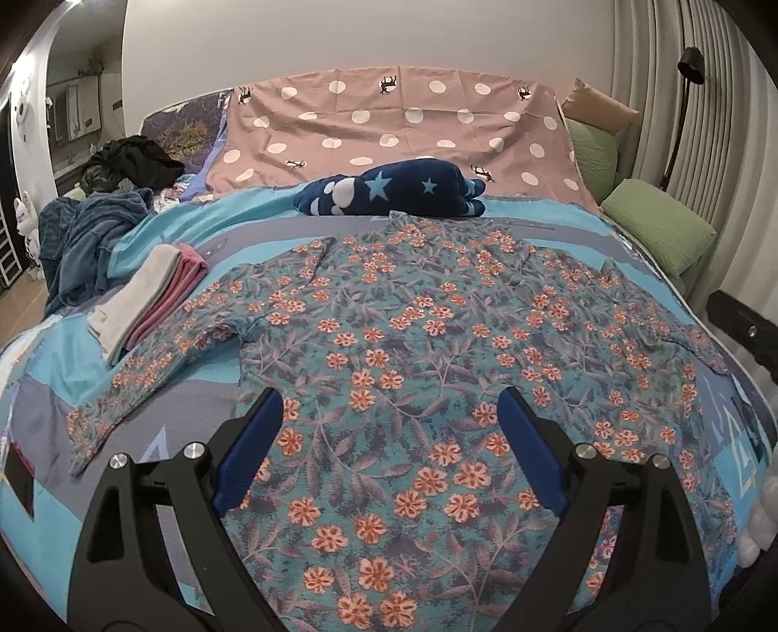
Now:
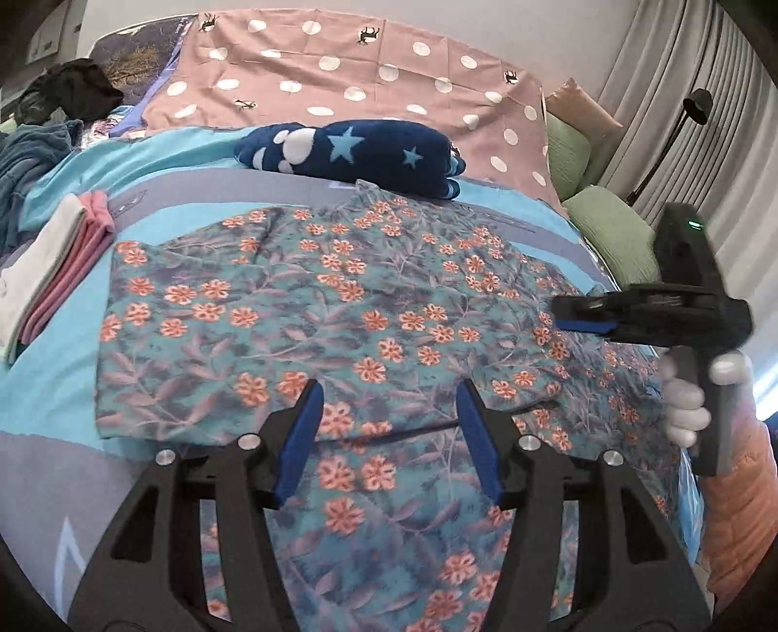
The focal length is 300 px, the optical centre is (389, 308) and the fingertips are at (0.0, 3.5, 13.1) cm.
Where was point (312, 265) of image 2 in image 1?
[357, 270]
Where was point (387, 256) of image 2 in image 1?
[412, 259]
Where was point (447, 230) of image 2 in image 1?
[462, 236]
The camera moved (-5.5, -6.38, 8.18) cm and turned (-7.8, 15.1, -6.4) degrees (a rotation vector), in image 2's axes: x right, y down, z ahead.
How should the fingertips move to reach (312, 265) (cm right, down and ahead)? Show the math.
Same point in image 1: (357, 270)
Lens distortion: small
Corrected for the turn = (357, 270) rotated by (7.8, -15.1, 6.4) degrees = (278, 215)
Disparity in y = 215 - 265 = -50 px
Pixels from centre = 215 - 308 = -93 px
Depth = (focal length * move down - pixels from centre * move ahead) / disparity = (300 * (-6.38) - (-93) * 8.18) / (-50) = (-1914 - (-760.74)) / (-50) = -1153.26 / (-50) = 23.1 cm
Right of the camera = (x - centre x) * depth / focal length = (312 - 389) * 23.1 / 300 = -5.9 cm
Down from the camera = (y - centre y) * depth / focal length = (265 - 308) * 23.1 / 300 = -3.3 cm
From the fingertips = (right, down, depth) - fingertips = (-5.9, -3.3, 23.1) - (0.0, 3.5, 13.1) = (-5.9, -6.8, 10.0) cm
Would the fingertips close on that exact spot? no
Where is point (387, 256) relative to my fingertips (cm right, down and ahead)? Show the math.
Same point in image 1: (412, 259)
Lens distortion: small
Corrected for the turn = (412, 259) rotated by (7.8, -15.1, 6.4) degrees = (340, 213)
Disparity in x = 340 - 387 = -47 px
Pixels from centre = 340 - 389 = -49 px
Depth = (focal length * move right - pixels from centre * move ahead) / disparity = (300 * (-5.5) - (-49) * 8.18) / (-47) = (-1650 - (-400.82)) / (-47) = -1249.18 / (-47) = 26.6 cm
Right of the camera = (x - centre x) * depth / focal length = (387 - 389) * 26.6 / 300 = -0.2 cm
Down from the camera = (y - centre y) * depth / focal length = (256 - 308) * 26.6 / 300 = -4.6 cm
From the fingertips = (right, down, depth) - fingertips = (-0.2, -4.6, 26.6) - (0.0, 3.5, 13.1) = (-0.2, -8.1, 13.5) cm
Would the fingertips close on that exact spot? no
